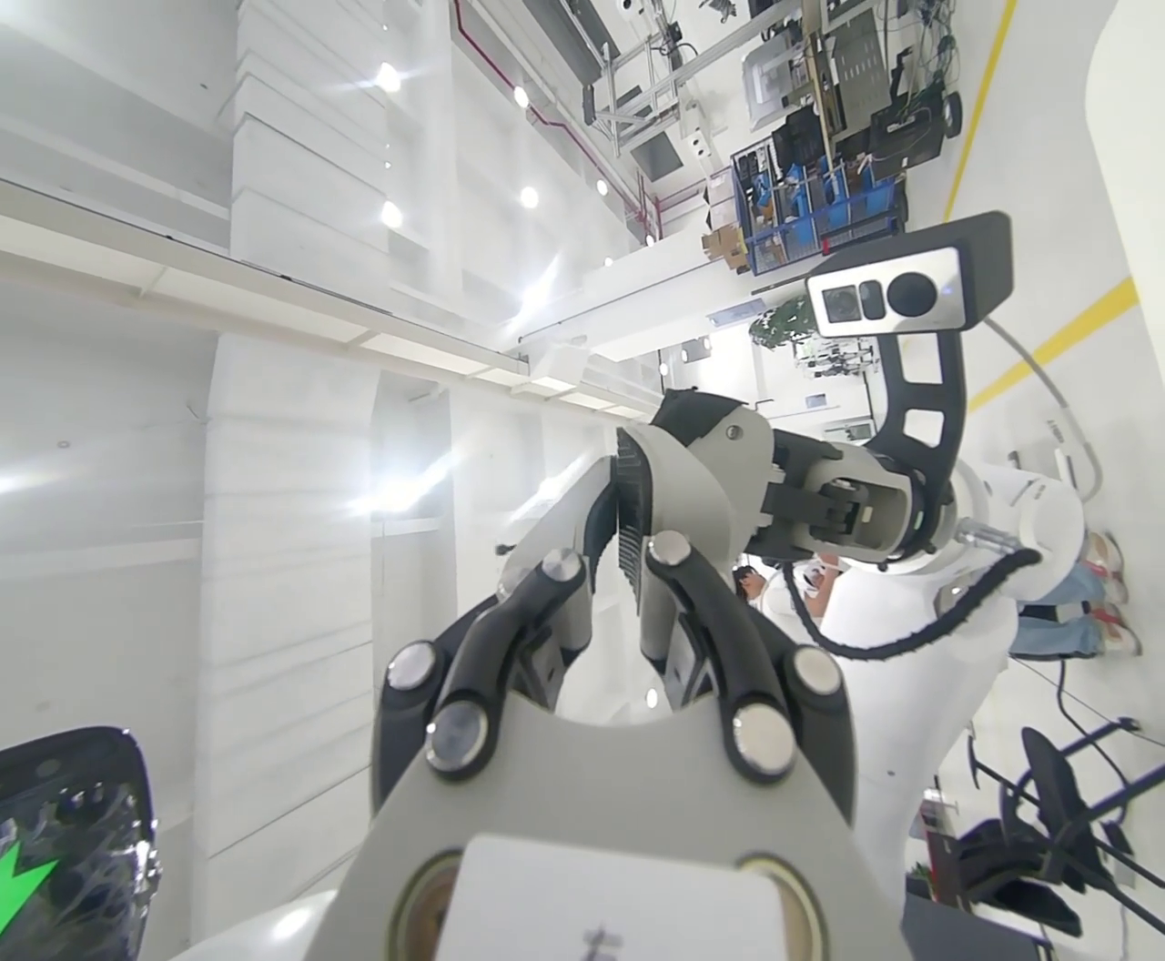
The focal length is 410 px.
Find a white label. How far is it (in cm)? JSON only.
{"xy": [523, 899], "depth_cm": 4.4}
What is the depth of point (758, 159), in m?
4.330
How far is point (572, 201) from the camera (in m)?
6.649
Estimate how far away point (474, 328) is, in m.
5.158
